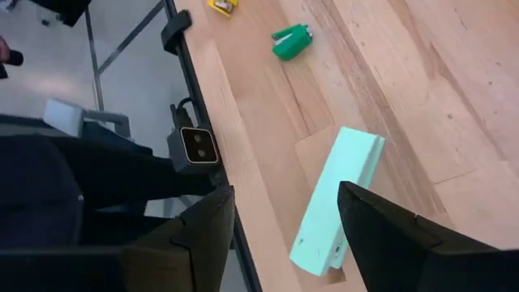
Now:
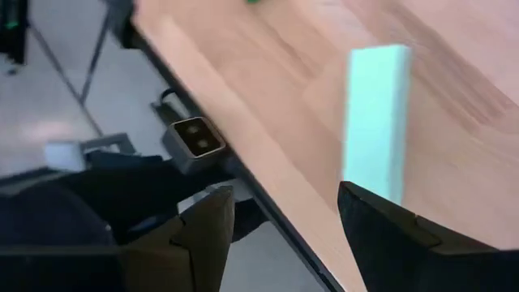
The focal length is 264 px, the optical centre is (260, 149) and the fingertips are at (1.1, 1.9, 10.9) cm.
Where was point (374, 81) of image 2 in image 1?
[350, 155]
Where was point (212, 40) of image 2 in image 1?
[242, 76]
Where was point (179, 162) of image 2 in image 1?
[175, 162]
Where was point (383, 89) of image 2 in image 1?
[354, 163]
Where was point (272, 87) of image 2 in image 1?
[274, 129]
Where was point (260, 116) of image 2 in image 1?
[256, 148]
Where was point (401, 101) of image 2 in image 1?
[367, 175]
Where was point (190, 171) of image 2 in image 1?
[182, 172]
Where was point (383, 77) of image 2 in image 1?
[357, 154]
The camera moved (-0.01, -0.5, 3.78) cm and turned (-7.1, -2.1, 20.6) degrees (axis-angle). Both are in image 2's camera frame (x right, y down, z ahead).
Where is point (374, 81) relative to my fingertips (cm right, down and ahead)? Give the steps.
In image 1: (350, 155)
Lens distortion: small
Corrected for the turn = (350, 155) rotated by (7.1, 2.1, -20.6) degrees = (352, 88)
Parallax in x = 352 - 374 = -22 px
Pixels from centre = 352 - 260 = 92 px
Depth = (focal length · move right - pixels from centre · move ahead) / parallax = (264 · (-0.01) - 92 · 3.78) / (-22) = (-2.64 - 347.76) / (-22) = -350.4 / (-22) = 15.9 cm
Right of the camera = (x - centre x) · depth / focal length = (374 - 260) · 15.9 / 264 = 6.9 cm
Down from the camera = (y - centre y) · depth / focal length = (81 - 149) · 15.9 / 264 = -4.1 cm
Offset = (right, down, depth) - fingertips = (6.9, -4.1, 15.9) - (1.1, 1.9, 10.9) = (5.8, -6.0, 5.0) cm
Is that point where the fingertips would close? no
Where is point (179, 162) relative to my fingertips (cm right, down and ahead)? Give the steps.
In image 1: (175, 162)
Lens distortion: small, but the parallax is too slight for a reliable depth
Estimated depth ≈ 24.3 cm
Right of the camera = (x - centre x) · depth / focal length = (179 - 260) · 24.3 / 264 = -7.5 cm
Down from the camera = (y - centre y) · depth / focal length = (162 - 149) · 24.3 / 264 = 1.2 cm
Offset = (right, down, depth) - fingertips = (-7.5, 1.2, 24.3) - (1.1, 1.9, 10.9) = (-8.6, -0.7, 13.4) cm
Is that point where the fingertips would close? no
